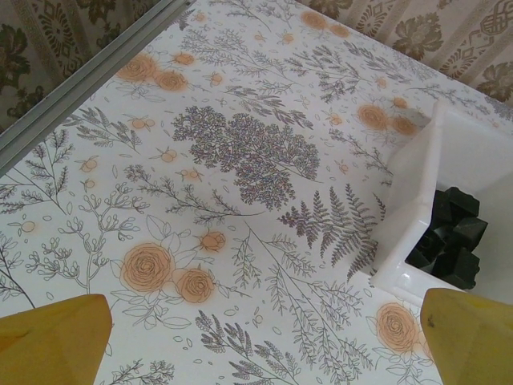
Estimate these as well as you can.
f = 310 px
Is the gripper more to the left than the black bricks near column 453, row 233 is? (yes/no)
Yes.
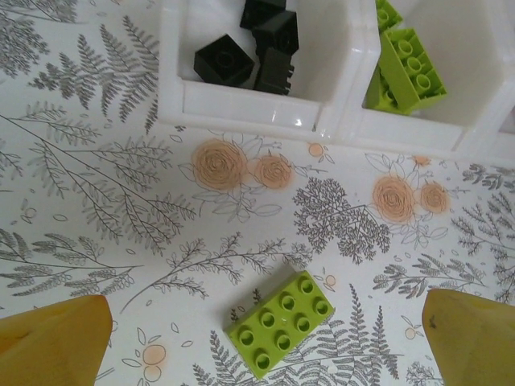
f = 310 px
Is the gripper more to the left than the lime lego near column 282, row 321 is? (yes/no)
Yes.
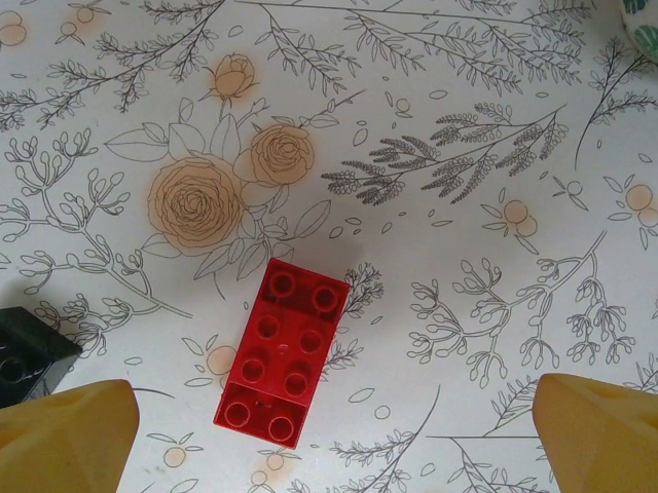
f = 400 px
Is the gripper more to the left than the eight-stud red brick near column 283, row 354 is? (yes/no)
No.
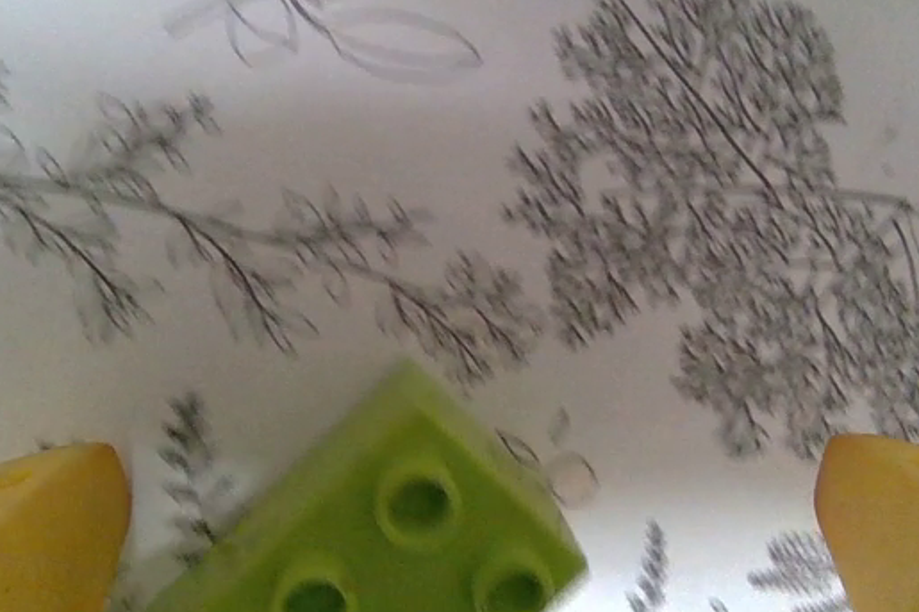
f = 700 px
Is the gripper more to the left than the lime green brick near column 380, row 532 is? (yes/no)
No.
